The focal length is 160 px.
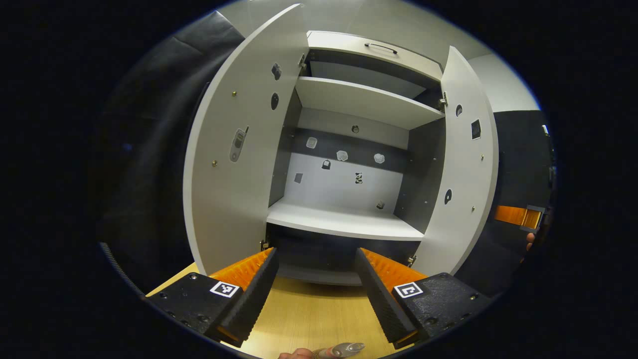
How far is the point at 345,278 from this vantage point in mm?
388

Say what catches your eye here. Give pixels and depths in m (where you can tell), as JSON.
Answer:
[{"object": "pale wood-grain worktop", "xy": [309, 318]}, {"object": "cabinet", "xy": [349, 164], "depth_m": 0.624}]

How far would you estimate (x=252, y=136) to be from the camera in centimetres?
23.5

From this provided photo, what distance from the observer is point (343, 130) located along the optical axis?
2.016 feet

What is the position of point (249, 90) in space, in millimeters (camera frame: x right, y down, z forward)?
(-97, -145, 173)

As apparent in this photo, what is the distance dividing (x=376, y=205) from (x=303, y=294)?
1.606ft

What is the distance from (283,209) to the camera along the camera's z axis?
46.2cm

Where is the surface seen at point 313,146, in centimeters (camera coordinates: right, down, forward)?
(-1.9, -16.1, 62.3)

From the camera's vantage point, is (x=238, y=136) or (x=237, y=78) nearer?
(x=237, y=78)

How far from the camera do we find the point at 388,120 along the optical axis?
57.3cm

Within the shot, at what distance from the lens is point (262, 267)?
0.341ft

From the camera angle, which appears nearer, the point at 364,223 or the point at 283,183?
the point at 364,223

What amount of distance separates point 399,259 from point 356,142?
52.9 cm

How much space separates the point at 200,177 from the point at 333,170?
530 millimetres

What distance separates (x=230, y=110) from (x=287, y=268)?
468 mm

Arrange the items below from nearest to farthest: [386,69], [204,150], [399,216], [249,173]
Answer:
1. [204,150]
2. [249,173]
3. [386,69]
4. [399,216]

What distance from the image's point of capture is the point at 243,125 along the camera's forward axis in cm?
19.6

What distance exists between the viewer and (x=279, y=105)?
30.4 cm
